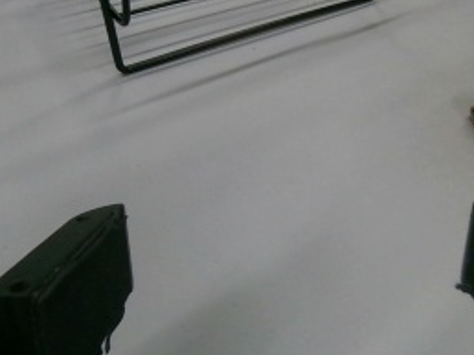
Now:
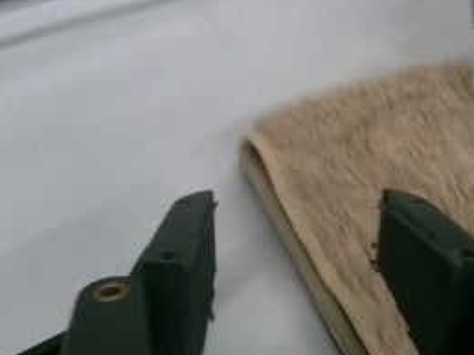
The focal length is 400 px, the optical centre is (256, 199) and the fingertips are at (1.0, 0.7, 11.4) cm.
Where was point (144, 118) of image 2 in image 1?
[387, 94]
